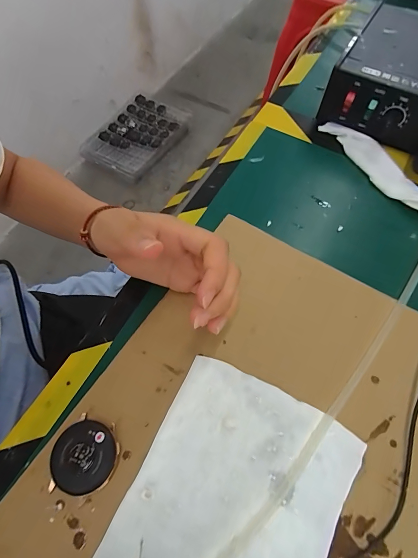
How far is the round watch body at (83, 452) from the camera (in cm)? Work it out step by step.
Edges: (85, 417), (85, 495)
True span ≈ 5.2 cm
Span in pixels = 495 − 417 = 78 px
Focal length ≈ 300 px
Depth = focal length × true span ÷ span in pixels = 300 × 5.2 ÷ 78 = 20.0 cm
